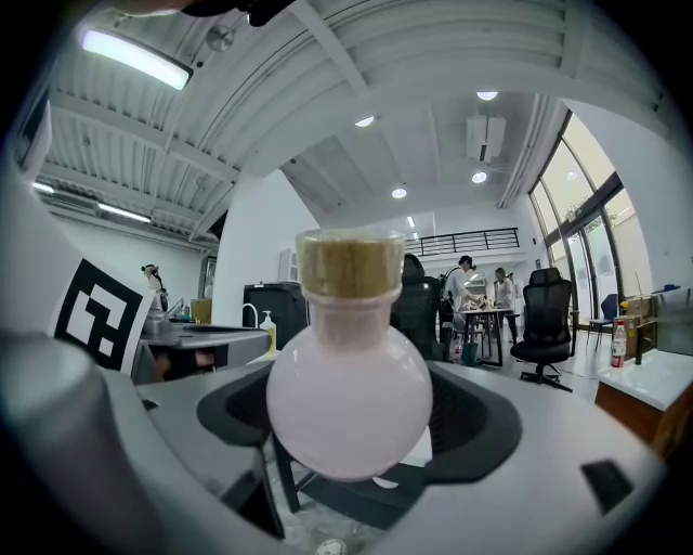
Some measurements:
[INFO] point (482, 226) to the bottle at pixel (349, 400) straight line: 24 feet.
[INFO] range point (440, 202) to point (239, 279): 22 feet.
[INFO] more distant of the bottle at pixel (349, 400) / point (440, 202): Point (440, 202).
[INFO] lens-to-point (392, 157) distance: 15 feet.
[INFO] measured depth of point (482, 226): 16 feet.
